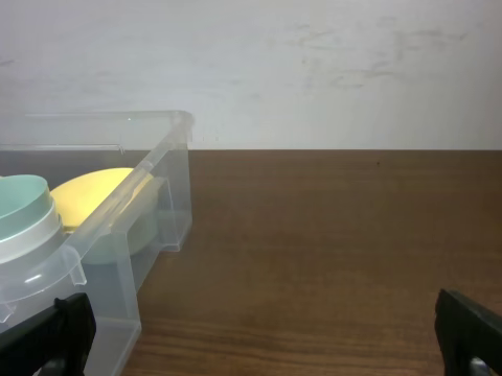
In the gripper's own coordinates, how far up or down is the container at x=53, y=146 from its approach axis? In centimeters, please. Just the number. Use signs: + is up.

-5.9

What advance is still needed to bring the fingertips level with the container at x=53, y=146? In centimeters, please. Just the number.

33.2

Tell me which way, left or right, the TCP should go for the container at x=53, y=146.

left

